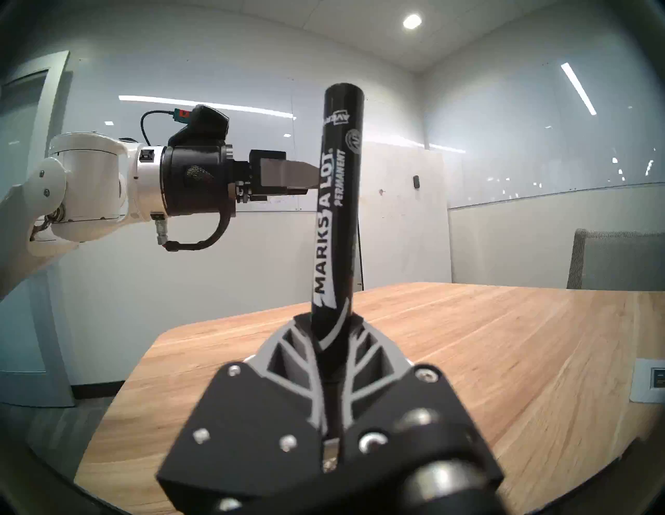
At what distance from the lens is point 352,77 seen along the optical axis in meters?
2.445

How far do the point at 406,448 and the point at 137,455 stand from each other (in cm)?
27.9

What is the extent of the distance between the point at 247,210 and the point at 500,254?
2.401 metres

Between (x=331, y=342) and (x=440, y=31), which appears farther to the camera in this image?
(x=440, y=31)

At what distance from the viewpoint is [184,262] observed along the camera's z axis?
170.5 centimetres

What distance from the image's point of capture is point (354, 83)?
8.061ft

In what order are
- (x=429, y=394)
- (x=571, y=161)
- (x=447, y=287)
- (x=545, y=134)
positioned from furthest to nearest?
(x=545, y=134) → (x=571, y=161) → (x=447, y=287) → (x=429, y=394)

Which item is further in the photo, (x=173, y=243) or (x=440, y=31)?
(x=440, y=31)

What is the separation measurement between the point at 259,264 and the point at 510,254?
2326mm

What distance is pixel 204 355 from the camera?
1.422ft

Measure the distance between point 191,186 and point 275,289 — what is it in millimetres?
1863

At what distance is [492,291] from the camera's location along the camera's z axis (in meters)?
0.724

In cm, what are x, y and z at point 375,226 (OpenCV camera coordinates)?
(41.9, -21.7, 224.0)

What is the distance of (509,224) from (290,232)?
2.071 metres

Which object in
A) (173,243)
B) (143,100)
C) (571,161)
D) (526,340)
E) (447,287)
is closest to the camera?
(173,243)

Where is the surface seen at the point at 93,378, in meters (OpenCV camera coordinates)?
(-1.593, 0.866, 1.357)

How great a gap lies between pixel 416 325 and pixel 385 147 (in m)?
2.103

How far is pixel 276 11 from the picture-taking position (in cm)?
191.2

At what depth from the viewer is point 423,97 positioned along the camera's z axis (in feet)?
9.735

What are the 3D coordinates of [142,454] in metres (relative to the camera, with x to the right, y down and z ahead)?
(-0.174, 0.191, 0.183)

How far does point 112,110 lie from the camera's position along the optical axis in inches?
56.55

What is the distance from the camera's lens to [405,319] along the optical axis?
1.836 ft

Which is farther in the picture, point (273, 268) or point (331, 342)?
point (273, 268)
